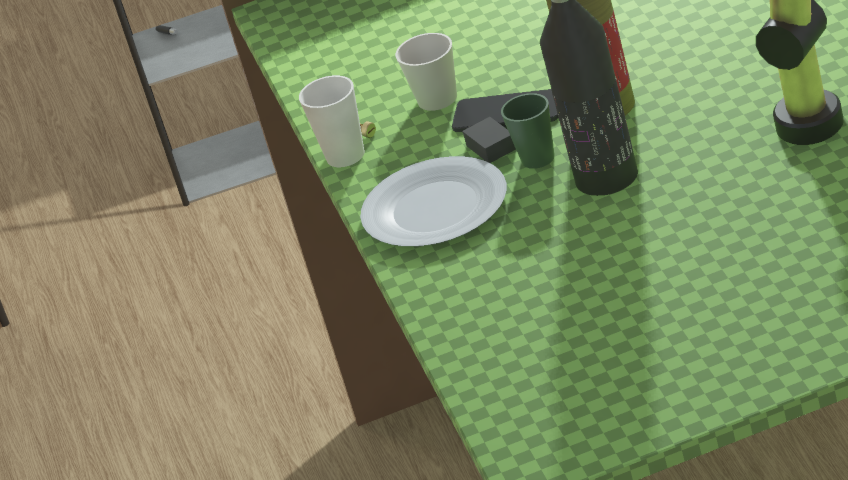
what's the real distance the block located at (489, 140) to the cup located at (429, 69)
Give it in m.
0.16m

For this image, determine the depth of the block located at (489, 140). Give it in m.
4.41m

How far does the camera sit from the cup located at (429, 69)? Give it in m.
4.50m

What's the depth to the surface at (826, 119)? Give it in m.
4.24m

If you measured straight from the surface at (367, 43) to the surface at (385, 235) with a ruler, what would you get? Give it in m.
0.54m

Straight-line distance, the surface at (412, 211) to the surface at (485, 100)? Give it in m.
0.26m

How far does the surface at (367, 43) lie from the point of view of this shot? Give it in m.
4.75m

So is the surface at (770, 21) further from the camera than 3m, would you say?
yes

